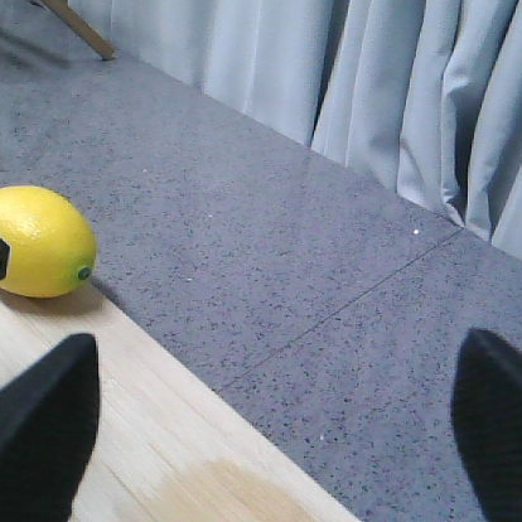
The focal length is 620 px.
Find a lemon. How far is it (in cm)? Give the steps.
Pixel: (49, 237)
Endpoints: (9, 187), (62, 293)
Size in the image = √((62 - 9)² + (293 - 187)²) = 119 px
Real size ≈ 7.2 cm
Depth = focal length × real size / size in the image = 620 × 7.2 / 119 = 37.5 cm
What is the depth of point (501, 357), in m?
0.100
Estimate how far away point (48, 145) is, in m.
0.608
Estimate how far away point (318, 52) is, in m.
0.674
